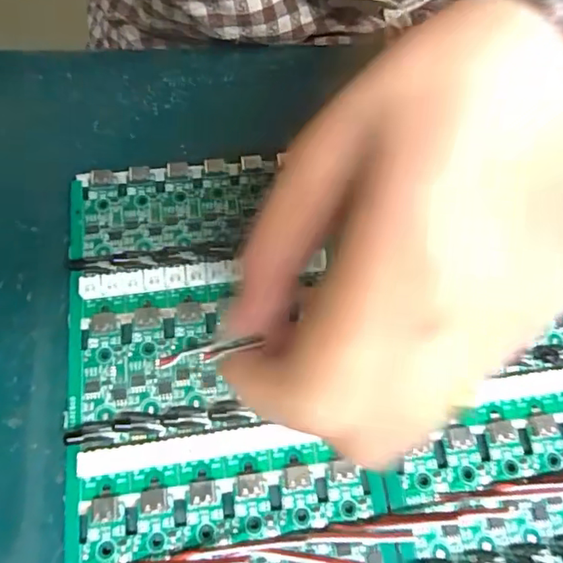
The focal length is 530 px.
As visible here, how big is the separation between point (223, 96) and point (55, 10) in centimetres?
131.4

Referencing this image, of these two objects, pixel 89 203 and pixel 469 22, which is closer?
pixel 469 22

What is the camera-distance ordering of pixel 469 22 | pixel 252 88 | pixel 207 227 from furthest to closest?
pixel 252 88, pixel 207 227, pixel 469 22

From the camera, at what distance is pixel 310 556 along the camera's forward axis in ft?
0.597

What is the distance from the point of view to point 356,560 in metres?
0.182

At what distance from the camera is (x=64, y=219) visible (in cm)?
21.9

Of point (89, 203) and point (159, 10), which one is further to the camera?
point (159, 10)

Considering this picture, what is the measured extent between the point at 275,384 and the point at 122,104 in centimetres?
17.1

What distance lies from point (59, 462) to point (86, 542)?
0.028 meters

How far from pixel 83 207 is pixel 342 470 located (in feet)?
0.477

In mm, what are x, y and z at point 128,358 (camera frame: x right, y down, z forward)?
(-57, 28, 200)

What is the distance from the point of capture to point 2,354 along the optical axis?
0.201 metres

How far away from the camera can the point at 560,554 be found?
184mm

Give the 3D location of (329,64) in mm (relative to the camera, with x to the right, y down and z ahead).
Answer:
(22, -104, 241)

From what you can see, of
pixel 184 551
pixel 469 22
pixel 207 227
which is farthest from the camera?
pixel 207 227

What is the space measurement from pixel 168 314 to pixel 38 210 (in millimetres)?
74

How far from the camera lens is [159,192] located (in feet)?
0.732

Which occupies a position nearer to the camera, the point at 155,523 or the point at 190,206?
the point at 155,523

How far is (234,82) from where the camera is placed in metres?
0.244

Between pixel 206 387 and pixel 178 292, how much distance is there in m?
0.039

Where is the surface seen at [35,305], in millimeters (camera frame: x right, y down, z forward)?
(-97, 8, 208)

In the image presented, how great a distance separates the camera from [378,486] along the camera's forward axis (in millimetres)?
191

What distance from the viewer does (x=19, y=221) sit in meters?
0.218
